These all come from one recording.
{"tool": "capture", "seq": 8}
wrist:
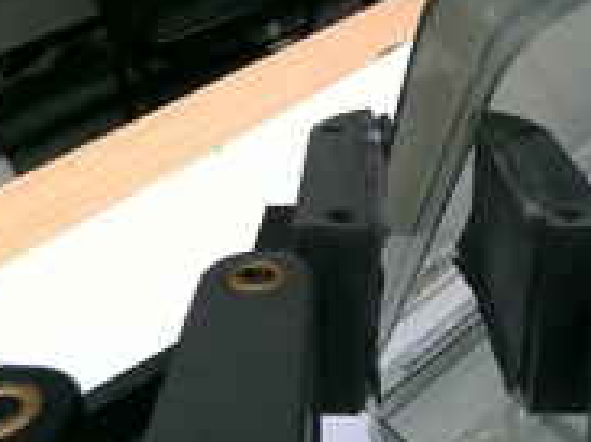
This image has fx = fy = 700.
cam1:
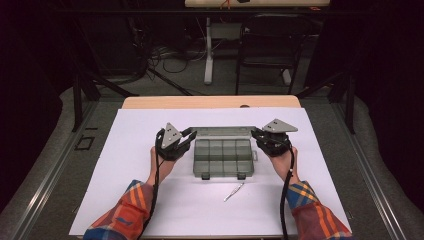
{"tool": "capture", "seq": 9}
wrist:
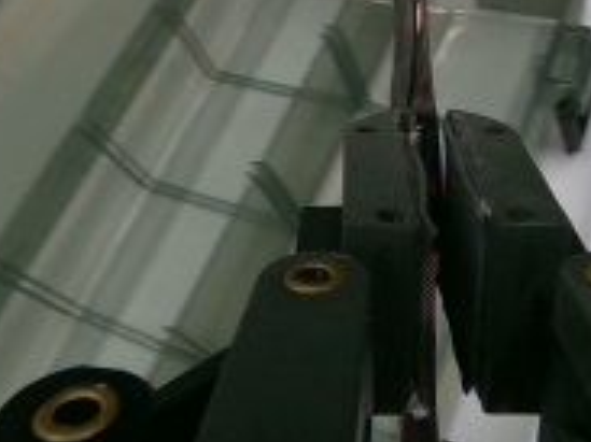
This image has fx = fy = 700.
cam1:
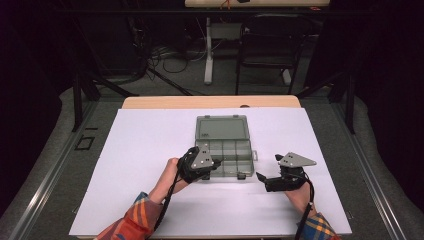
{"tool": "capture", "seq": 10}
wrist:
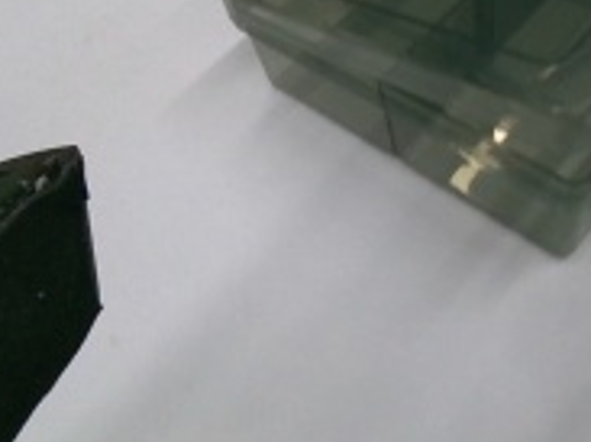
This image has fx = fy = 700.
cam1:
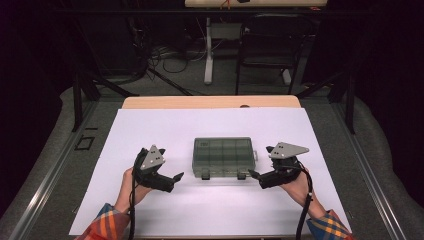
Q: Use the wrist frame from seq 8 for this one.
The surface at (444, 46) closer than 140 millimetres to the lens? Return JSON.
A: {"value": true}
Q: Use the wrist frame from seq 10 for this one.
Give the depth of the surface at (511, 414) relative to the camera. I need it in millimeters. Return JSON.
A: {"value_mm": 178}
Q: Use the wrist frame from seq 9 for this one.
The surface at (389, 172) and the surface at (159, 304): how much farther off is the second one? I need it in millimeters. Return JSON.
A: {"value_mm": 140}
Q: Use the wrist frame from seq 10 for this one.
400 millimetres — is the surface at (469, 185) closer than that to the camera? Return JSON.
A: {"value": true}
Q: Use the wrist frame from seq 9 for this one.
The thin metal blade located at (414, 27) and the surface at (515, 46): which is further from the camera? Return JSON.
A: {"value": "surface at (515, 46)"}
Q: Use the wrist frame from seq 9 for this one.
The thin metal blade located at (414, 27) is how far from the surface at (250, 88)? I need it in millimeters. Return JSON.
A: {"value_mm": 155}
